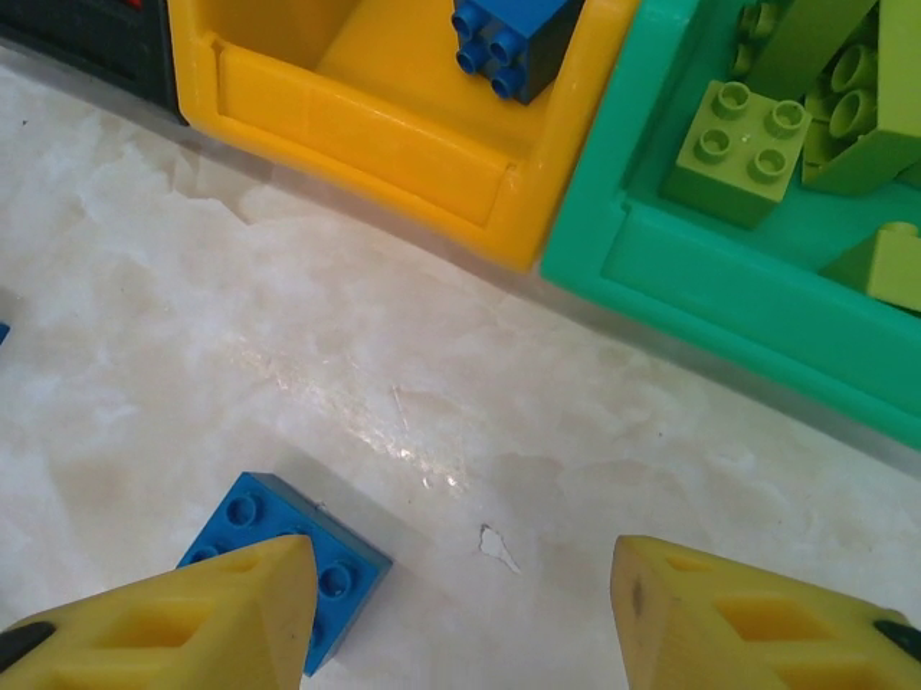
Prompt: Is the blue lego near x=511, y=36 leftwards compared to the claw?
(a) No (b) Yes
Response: (a)

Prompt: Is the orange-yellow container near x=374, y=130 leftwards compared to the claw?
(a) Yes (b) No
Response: (a)

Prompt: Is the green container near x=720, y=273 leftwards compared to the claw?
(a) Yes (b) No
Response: (b)

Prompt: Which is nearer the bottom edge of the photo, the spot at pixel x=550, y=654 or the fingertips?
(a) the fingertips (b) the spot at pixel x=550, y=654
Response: (b)

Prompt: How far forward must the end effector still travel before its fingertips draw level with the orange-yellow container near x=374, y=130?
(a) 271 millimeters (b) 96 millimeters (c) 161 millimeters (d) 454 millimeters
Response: (b)

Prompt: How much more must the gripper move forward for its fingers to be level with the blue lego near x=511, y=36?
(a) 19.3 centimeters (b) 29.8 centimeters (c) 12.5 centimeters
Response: (c)

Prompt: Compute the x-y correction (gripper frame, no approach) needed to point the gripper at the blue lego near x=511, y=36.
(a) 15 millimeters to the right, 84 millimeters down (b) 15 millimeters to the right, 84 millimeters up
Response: (b)

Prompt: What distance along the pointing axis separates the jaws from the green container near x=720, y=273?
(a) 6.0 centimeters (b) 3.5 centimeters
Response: (a)

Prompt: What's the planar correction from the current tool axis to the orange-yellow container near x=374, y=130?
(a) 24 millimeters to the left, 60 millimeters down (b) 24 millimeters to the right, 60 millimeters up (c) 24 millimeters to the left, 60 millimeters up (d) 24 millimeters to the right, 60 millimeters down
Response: (c)

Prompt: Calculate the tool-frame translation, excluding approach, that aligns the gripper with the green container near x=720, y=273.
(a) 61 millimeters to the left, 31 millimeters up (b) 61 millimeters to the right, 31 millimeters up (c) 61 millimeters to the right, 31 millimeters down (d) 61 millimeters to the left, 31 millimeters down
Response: (b)

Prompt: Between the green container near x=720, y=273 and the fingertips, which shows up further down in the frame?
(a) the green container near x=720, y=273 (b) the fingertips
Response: (b)

